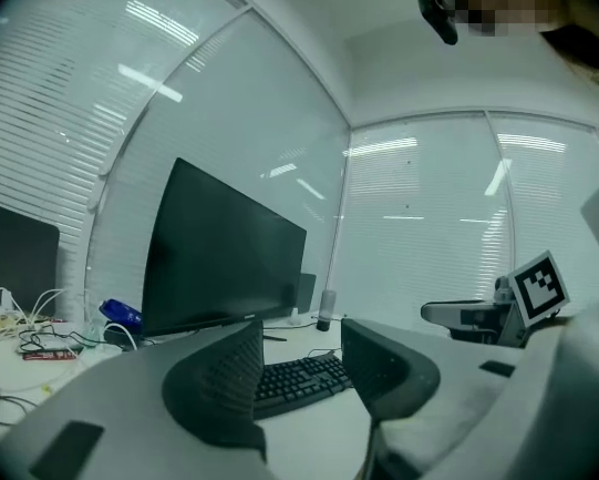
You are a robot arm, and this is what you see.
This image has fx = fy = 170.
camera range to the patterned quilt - Not in frame
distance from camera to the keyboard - 32.3 centimeters
